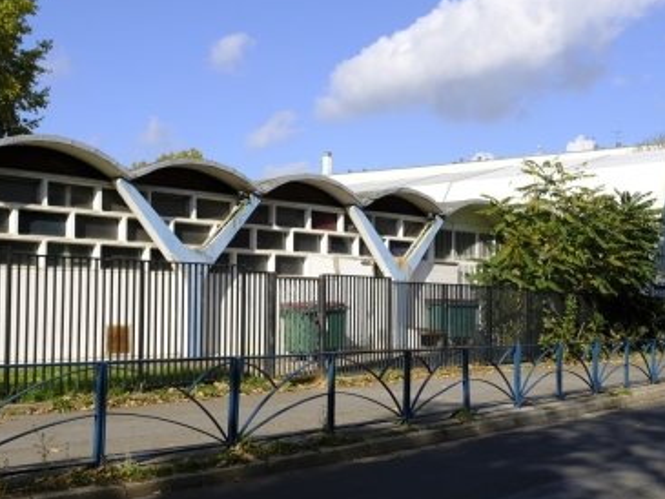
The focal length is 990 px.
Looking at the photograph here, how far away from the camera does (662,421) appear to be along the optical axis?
50.4 ft

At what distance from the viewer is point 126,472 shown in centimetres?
960

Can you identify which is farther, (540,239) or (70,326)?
(540,239)

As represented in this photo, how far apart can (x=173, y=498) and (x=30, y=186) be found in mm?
10388

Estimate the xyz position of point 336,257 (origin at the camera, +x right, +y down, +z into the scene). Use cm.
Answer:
(9, 20, 2364)

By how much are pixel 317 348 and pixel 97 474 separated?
32.4ft

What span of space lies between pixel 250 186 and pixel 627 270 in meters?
10.7

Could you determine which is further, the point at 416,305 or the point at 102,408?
the point at 416,305

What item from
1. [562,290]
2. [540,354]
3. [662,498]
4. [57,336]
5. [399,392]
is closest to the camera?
[662,498]

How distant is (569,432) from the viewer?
14.2 meters

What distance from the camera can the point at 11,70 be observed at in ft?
94.6

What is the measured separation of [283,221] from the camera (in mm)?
22802

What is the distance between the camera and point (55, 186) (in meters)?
18.7

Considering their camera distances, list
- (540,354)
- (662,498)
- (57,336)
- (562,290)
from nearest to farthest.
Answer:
(662,498), (57,336), (540,354), (562,290)

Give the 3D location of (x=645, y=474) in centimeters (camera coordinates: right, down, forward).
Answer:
(332, 238, 1045)

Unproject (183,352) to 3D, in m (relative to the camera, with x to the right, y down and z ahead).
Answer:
(-2.63, 1.81, 17.36)

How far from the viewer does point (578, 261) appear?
25055 mm

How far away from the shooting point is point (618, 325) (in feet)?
92.3

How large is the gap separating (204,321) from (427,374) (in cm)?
471

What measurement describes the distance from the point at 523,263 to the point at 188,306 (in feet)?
36.3

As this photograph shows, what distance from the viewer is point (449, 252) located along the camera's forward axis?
2741 cm

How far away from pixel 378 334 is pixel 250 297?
3.61 m

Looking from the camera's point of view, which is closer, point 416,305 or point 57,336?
point 57,336
